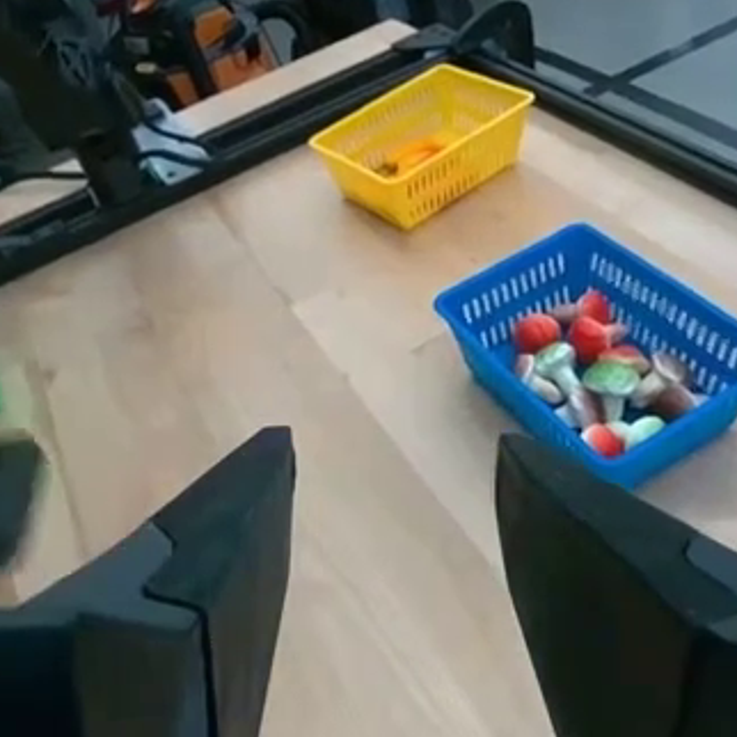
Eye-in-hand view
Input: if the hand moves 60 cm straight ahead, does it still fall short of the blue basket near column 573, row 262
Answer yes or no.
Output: No.
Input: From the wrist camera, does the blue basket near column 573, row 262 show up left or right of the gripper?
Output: Right.
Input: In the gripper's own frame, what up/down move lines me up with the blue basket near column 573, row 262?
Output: 6.7 cm down.
